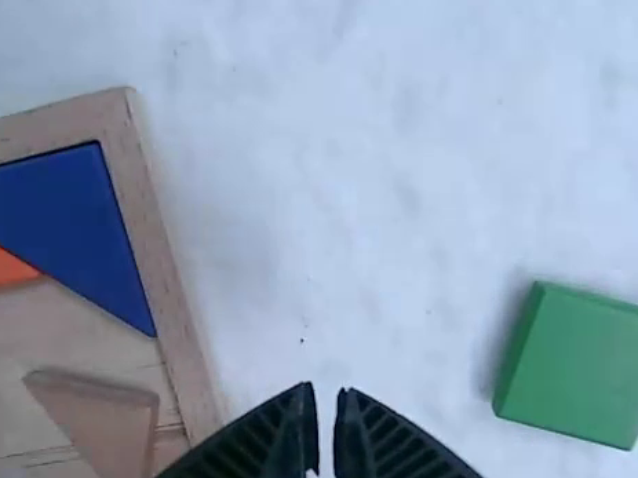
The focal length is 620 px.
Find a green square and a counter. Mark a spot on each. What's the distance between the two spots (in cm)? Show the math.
Green square: pixel (589, 367), depth ≈ 15.1 cm
Counter: pixel (445, 123), depth ≈ 14.5 cm
Difference in the image plane ≈ 6.7 cm
Depth difference = 15.1 - 14.5 = 0.6 cm
Straight-line distance = √(difference in the image plane² + depth difference²) = √(6.7² + 0.6²) = 6.7 cm
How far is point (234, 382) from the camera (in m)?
0.166
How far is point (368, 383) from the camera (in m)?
0.164
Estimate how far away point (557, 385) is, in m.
0.153
